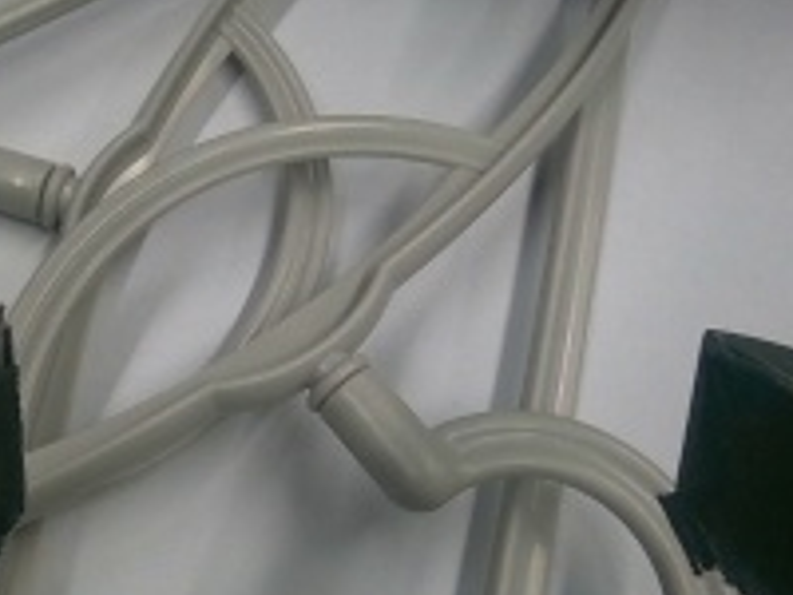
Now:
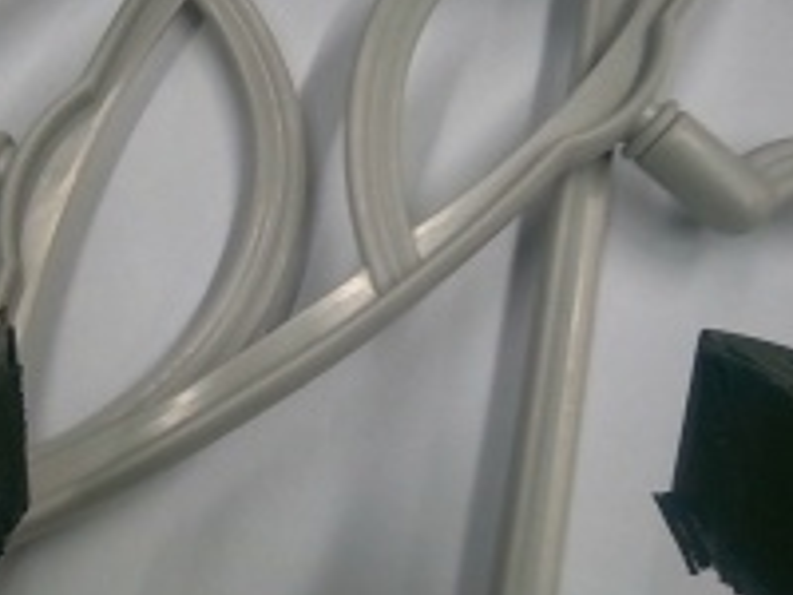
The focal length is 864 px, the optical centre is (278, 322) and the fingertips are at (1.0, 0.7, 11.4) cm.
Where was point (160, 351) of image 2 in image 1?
[199, 363]
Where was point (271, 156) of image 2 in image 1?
[303, 192]
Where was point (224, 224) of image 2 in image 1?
[259, 250]
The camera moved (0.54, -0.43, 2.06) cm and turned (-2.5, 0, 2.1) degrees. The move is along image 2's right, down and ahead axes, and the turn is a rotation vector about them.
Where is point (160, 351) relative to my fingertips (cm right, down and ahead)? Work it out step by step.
Match in image 1: (199, 363)
Lens distortion: small
Without the rotation = (199, 363) rotated by (2.5, 0, -2.1) degrees = (200, 328)
Shift in x = 200 - 160 = 40 px
Pixels from centre = 200 - 278 = -78 px
Depth = (focal length × move right - pixels from centre × move ahead) / shift = (864 × 0.54 - (-78) × 2.06) / 40 = (466.56 - (-160.68)) / 40 = 627.24 / 40 = 15.7 cm
Right of the camera = (x - centre x) × depth / focal length = (160 - 278) × 15.7 / 864 = -2.1 cm
Down from the camera = (y - centre y) × depth / focal length = (351 - 322) × 15.7 / 864 = 0.5 cm
Offset = (right, down, depth) - fingertips = (-2.1, 0.5, 15.7) - (1.0, 0.7, 11.4) = (-3.1, -0.2, 4.3) cm
Between the fingers? no
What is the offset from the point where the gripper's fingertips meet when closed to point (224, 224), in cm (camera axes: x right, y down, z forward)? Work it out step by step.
Match in image 1: (259, 250)
Lens distortion: small
Without the rotation = (259, 250) rotated by (2.5, 0, -2.1) degrees = (256, 213)
Shift in x = 256 - 224 = 32 px
Pixels from centre = 256 - 278 = -22 px
Depth = (focal length × move right - pixels from centre × move ahead) / shift = (864 × 0.54 - (-22) × 2.06) / 32 = (466.56 - (-45.32)) / 32 = 511.88 / 32 = 16.0 cm
Right of the camera = (x - centre x) × depth / focal length = (224 - 278) × 16.0 / 864 = -1.0 cm
Down from the camera = (y - centre y) × depth / focal length = (224 - 322) × 16.0 / 864 = -1.8 cm
Offset = (right, down, depth) - fingertips = (-1.0, -1.8, 16.0) - (1.0, 0.7, 11.4) = (-2.0, -2.5, 4.6) cm
Between the fingers? no
